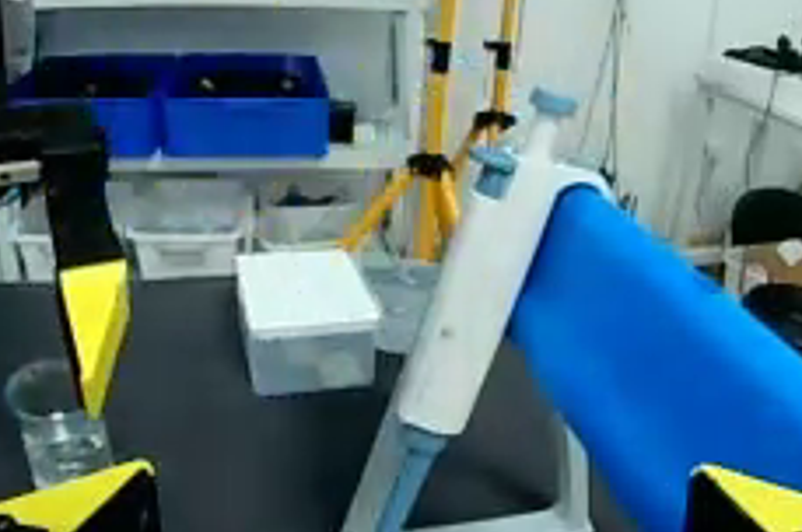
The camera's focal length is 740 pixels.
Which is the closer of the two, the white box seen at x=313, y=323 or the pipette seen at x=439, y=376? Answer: The pipette.
